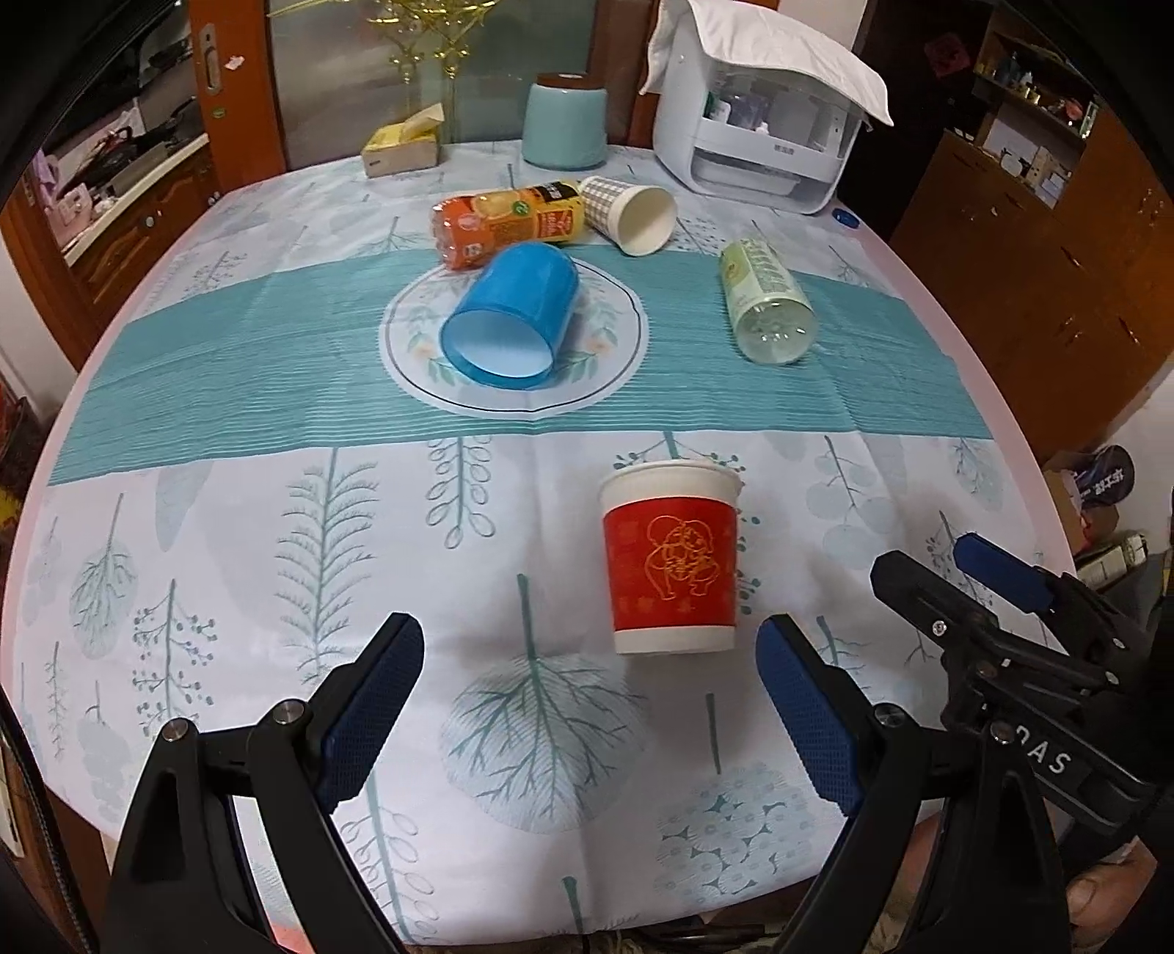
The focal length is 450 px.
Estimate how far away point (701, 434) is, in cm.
28.3
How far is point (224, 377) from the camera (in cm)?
26.5
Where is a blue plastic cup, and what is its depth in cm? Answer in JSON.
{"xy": [503, 336], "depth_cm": 24.7}
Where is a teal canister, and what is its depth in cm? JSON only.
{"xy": [564, 130], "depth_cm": 43.0}
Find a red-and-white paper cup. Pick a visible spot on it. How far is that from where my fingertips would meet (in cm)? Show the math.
Where the fingertips would meet: pixel (583, 616), depth ≈ 13.1 cm
Red-and-white paper cup: pixel (670, 514), depth ≈ 18.0 cm
Ahead = object depth − fingertip depth = 18.0 − 13.1 = 4.9 cm
Right of the fingertips ≈ 3.5 cm
Down from the fingertips ≈ -2.8 cm
Distance = √(ahead² + right² + down²) = √(4.9² + 3.5² + (-2.8)²) = 6.6 cm
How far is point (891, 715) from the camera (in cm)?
6.7
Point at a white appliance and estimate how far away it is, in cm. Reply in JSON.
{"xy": [784, 164], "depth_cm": 42.5}
